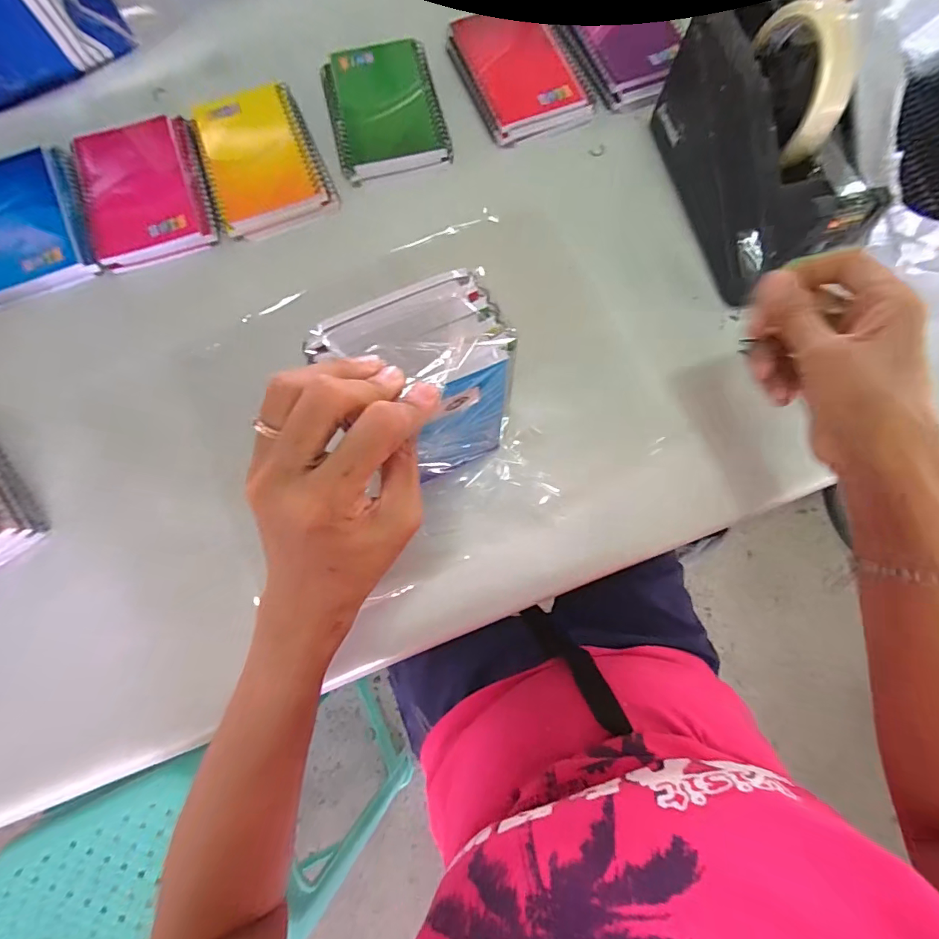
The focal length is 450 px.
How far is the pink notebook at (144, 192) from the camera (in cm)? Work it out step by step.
Edge pixels: (125, 125), (158, 260)
Real span ≈ 11.6 cm
Span in the image = √((158 − 125)² + (260 − 125)²) = 139 px
Depth = focal length × real span ÷ span in the image = 450 × 11.6 ÷ 139 = 37.6 cm
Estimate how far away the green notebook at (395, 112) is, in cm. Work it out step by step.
Edge pixels: (370, 44), (404, 172)
Real span ≈ 11.7 cm
Span in the image = √((404 − 370)² + (172 − 44)²) = 132 px
Depth = focal length × real span ÷ span in the image = 450 × 11.7 ÷ 132 = 39.9 cm
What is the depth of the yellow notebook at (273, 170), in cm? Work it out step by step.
Edge pixels: (238, 92), (284, 223)
Real span ≈ 12.0 cm
Span in the image = √((284 − 238)² + (223 − 92)²) = 139 px
Depth = focal length × real span ÷ span in the image = 450 × 12.0 ÷ 139 = 38.8 cm
